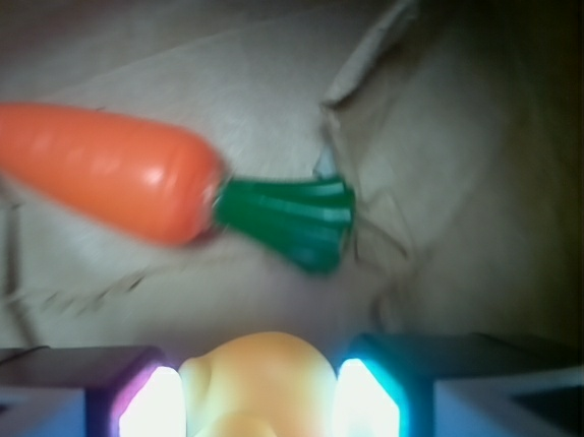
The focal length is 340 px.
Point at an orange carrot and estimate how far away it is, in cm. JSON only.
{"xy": [146, 177], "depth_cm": 7.7}
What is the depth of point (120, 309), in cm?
10.1
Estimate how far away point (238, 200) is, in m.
0.083
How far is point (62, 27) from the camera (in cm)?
9.3
